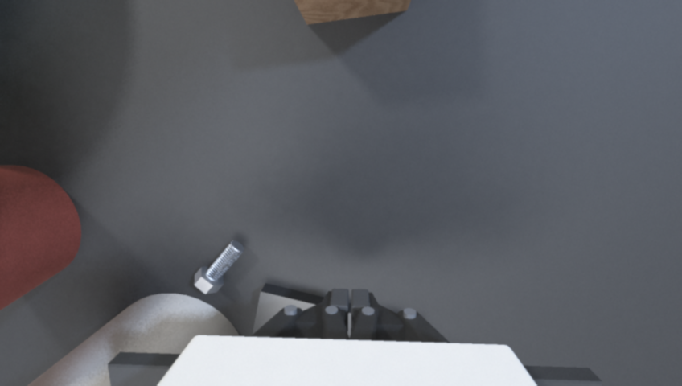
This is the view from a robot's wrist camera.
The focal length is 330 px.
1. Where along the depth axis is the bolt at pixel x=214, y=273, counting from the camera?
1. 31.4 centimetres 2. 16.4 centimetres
2
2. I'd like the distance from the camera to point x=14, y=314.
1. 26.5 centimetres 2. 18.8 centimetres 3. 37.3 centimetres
2
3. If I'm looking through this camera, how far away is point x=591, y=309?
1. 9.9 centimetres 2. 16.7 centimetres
2
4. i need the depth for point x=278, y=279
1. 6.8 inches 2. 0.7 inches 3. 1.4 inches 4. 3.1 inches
1
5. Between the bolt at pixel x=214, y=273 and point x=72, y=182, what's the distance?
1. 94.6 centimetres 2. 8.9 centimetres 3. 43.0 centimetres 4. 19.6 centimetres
2
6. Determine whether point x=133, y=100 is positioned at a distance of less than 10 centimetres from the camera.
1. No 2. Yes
1
